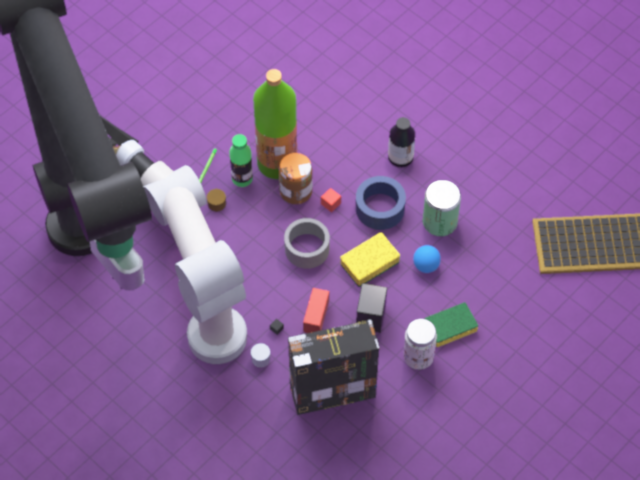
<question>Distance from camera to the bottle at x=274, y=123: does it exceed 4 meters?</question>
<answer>No</answer>
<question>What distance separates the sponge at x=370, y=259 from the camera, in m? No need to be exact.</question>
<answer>3.3</answer>
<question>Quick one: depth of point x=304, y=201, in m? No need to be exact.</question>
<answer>3.4</answer>
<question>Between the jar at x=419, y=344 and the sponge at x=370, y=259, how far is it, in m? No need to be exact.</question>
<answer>0.3</answer>
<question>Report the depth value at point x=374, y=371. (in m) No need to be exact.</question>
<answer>3.1</answer>
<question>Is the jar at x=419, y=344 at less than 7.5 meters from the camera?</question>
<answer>Yes</answer>
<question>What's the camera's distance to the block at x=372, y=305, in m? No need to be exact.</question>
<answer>3.2</answer>
